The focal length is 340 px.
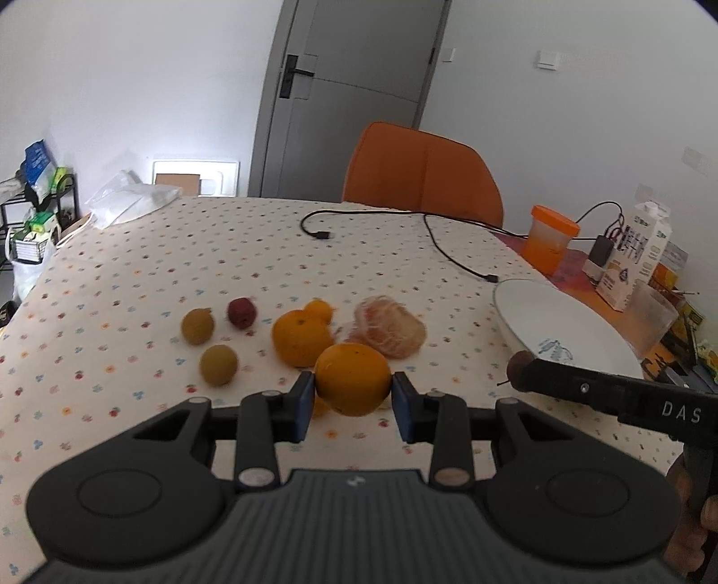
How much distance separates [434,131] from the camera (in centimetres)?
157.7

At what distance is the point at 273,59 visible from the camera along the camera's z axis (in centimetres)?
126.5

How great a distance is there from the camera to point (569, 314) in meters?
0.365

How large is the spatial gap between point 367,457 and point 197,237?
318mm

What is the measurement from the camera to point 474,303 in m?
0.379

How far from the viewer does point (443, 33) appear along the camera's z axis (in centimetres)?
138.5

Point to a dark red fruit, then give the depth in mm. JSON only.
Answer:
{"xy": [241, 312], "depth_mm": 248}

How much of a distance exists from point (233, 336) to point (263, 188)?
158.5 cm

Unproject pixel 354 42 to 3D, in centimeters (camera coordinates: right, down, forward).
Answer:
(-0.8, -131.0, 132.9)

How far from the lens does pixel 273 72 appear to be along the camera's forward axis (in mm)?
1306

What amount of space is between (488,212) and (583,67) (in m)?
0.694

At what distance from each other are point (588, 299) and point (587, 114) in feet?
2.410

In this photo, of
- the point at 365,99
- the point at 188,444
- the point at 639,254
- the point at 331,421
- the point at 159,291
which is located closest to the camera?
the point at 188,444

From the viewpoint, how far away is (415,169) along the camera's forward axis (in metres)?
0.818

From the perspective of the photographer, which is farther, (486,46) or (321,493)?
(486,46)

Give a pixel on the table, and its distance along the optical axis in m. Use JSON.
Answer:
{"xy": [135, 279], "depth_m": 0.273}

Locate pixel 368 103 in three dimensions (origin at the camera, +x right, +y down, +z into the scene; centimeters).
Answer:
(6.5, -104.2, 155.5)

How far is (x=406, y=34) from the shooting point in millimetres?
1364

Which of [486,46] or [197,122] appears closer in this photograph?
[486,46]
